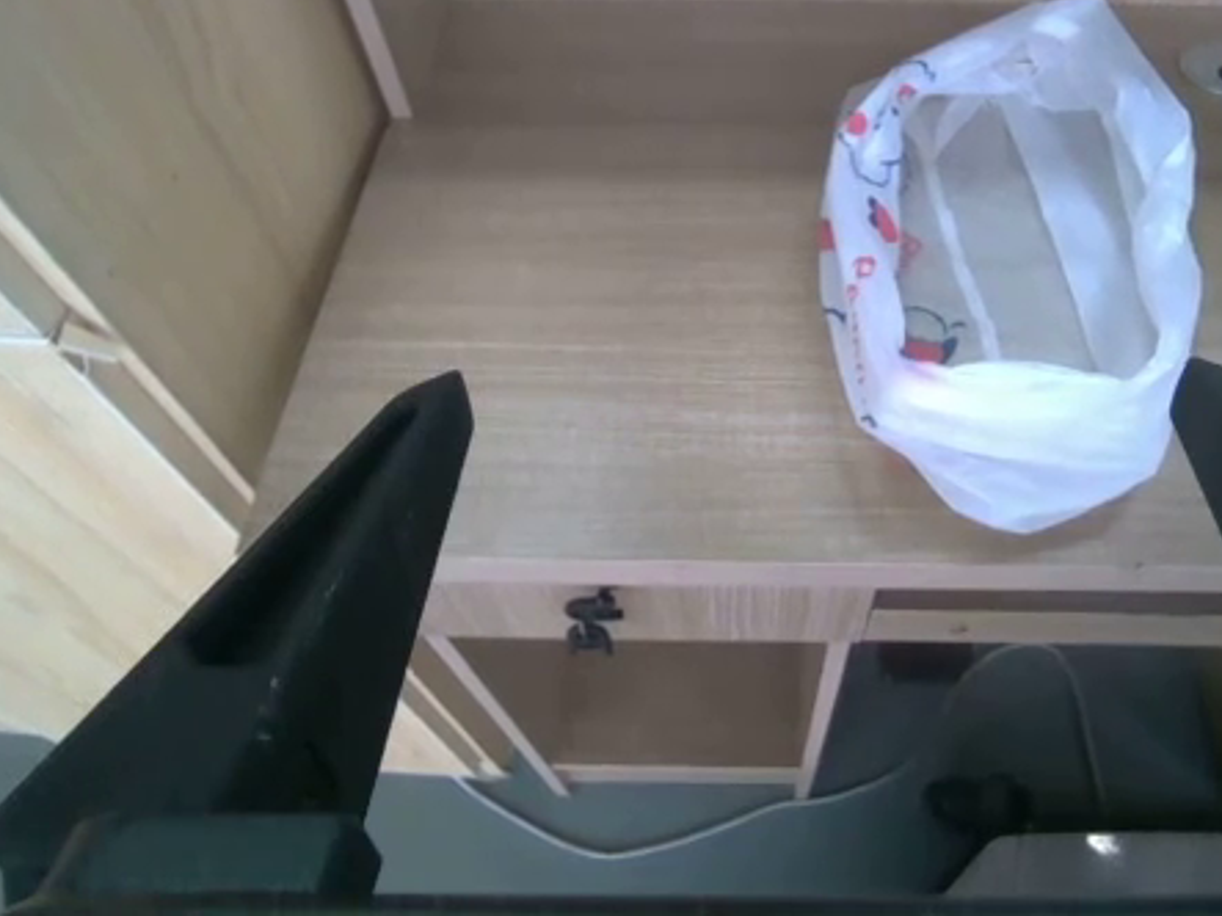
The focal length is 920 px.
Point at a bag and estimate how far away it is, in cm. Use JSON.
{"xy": [1010, 255], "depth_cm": 53.3}
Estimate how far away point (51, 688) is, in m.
0.81
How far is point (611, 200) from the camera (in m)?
0.56
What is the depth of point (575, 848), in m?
1.01
